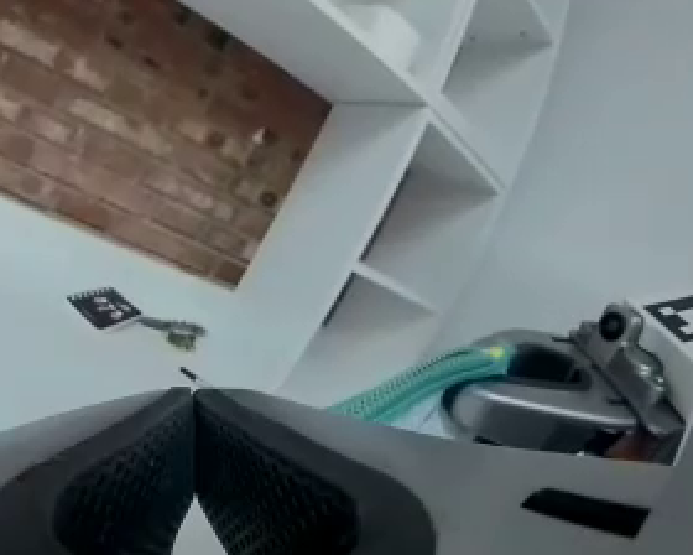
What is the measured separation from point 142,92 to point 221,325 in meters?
0.47

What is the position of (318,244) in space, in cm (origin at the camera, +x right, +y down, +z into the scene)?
(-4.3, -5.2, 61.1)

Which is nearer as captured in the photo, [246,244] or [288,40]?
[288,40]

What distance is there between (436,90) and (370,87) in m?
0.10

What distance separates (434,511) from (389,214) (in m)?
0.85

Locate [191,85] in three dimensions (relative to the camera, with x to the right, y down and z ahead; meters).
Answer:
(-0.260, -0.349, 0.581)

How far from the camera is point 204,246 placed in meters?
0.74

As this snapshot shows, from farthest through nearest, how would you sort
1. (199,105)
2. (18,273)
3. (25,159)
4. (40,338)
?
(199,105)
(25,159)
(18,273)
(40,338)

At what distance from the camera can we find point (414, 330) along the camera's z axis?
771 mm

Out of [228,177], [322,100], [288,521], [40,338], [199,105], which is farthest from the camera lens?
[322,100]

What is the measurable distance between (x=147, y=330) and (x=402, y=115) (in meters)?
0.52

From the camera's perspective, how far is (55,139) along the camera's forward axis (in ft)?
1.53

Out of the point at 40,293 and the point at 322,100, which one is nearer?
the point at 40,293

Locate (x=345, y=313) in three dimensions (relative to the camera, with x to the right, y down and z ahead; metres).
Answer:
(-0.002, 0.081, 0.891)

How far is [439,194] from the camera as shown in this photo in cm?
81.9

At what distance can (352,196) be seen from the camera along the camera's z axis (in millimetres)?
592

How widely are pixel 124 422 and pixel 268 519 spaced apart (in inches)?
1.67

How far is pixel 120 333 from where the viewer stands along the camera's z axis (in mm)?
469

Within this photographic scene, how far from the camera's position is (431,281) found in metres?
0.78

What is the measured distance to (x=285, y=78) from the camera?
2.276ft

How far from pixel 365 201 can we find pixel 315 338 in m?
0.44

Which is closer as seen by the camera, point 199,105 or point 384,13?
point 384,13

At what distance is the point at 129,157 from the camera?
1.849ft
